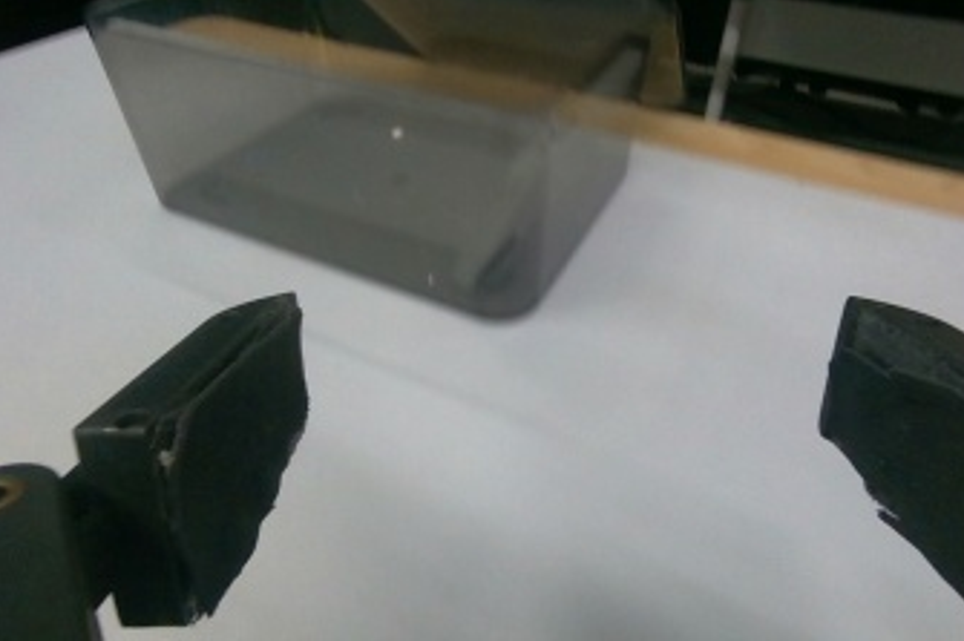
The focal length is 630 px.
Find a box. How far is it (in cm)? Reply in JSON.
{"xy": [358, 87], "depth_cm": 22.7}
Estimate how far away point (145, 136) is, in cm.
30.7
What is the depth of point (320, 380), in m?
0.25
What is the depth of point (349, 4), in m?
0.41
